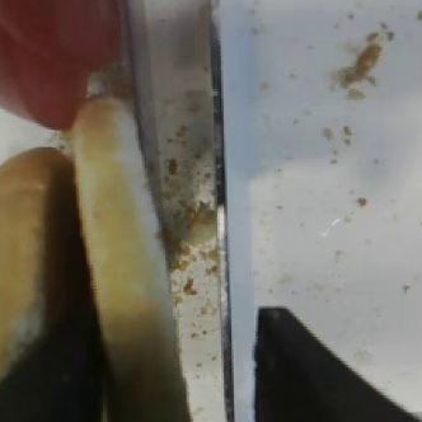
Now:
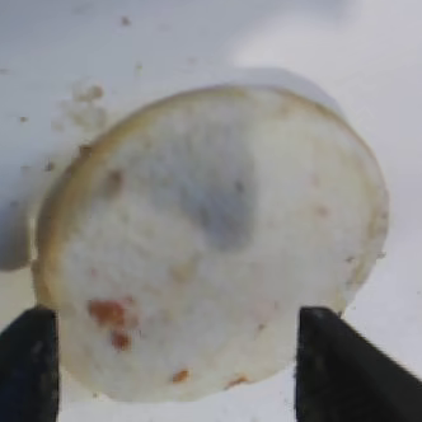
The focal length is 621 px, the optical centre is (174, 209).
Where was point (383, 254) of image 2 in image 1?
out of view
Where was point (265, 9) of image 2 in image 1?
out of view
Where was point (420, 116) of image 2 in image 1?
out of view
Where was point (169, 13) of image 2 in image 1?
out of view
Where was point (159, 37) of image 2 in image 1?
out of view
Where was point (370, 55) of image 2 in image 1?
out of view
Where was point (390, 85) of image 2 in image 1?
out of view
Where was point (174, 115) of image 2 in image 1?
out of view
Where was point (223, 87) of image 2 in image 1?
out of view
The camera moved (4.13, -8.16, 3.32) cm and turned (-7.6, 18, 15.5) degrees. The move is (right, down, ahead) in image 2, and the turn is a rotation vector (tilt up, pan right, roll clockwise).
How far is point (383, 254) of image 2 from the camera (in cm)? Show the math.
Match in image 1: out of view, so can't triangulate
Depth ≈ 19.4 cm
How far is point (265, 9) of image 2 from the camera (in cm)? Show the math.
Match in image 1: out of view, so can't triangulate
Depth ≈ 14.2 cm
